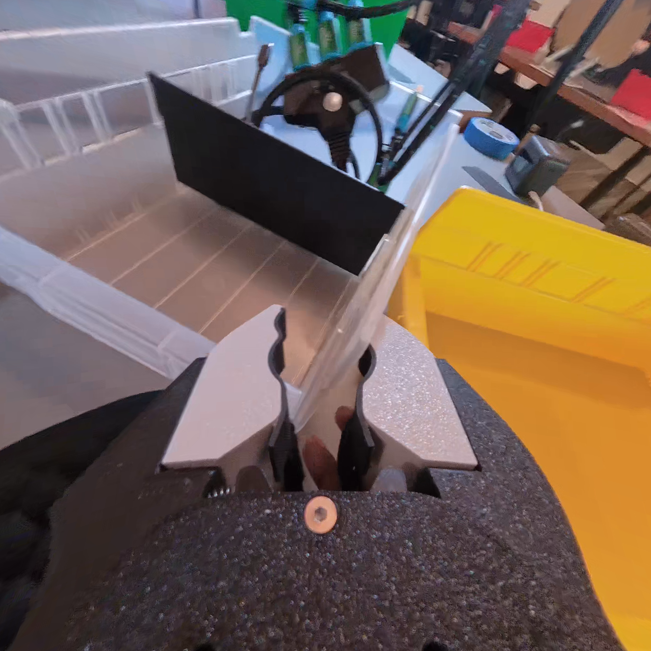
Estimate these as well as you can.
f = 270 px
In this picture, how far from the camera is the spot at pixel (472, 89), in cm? About 111.7cm
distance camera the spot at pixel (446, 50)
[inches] About 70.2in
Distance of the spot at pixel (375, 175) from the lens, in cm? About 22.4cm
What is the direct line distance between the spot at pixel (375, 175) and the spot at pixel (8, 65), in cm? About 21.3cm
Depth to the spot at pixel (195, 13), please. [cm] About 42.9cm
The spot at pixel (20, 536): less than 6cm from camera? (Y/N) N
